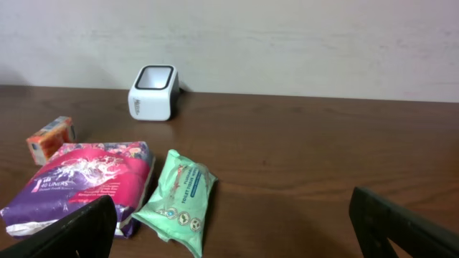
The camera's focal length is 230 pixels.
Prompt: Give the sideways direction in the photo in which the white box-shaped barcode scanner must be moved to align with the gripper.
Response: right

Prompt: in the photo, does the white box-shaped barcode scanner have to go down or up to get to the packet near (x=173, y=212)?
Response: down

Prompt: Which way — left or right — should the gripper slide to avoid the packet?
Response: right

Prompt: The white box-shaped barcode scanner is staying where it is; to get the packet there, must it go farther from the camera or closer to it?
Response: farther

